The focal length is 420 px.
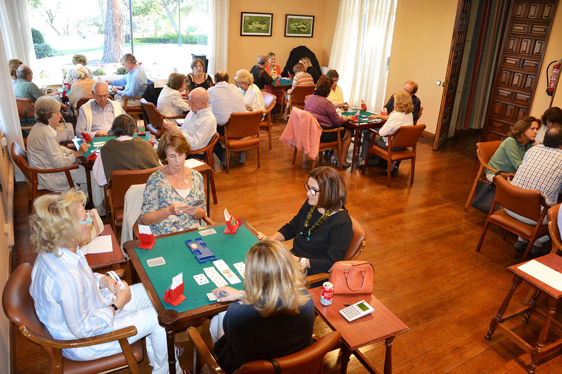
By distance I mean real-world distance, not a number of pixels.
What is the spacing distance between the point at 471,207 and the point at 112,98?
6014 mm

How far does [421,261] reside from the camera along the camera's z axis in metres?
4.14

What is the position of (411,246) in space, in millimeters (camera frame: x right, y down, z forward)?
(1359, 622, 4387)

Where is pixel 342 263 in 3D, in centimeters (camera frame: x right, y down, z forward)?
(36, 45, 248)

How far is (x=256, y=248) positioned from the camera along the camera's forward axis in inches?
75.5

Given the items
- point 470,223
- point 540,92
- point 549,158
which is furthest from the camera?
point 540,92

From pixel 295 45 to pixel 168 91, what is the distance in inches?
206

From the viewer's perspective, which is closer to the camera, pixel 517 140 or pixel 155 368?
pixel 155 368

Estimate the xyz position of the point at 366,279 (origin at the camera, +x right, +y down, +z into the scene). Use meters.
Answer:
(0.51, 0.55, 2.53)

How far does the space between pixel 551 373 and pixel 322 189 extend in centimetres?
208

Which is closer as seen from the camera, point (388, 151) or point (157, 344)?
point (157, 344)

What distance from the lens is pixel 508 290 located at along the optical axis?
12.2 feet

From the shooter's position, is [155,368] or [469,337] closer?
[155,368]

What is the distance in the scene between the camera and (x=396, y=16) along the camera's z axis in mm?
8297

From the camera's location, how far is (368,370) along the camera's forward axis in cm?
264

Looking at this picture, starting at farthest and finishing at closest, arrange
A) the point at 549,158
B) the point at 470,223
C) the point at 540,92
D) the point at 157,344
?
the point at 540,92 → the point at 470,223 → the point at 549,158 → the point at 157,344

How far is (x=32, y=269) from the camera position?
7.28ft

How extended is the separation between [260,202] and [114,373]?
2.66 m

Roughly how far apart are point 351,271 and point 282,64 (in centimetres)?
844

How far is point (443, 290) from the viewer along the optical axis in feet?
12.3

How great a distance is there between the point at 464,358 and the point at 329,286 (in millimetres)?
1364

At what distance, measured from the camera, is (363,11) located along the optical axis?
9.27m

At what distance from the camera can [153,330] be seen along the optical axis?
7.65ft
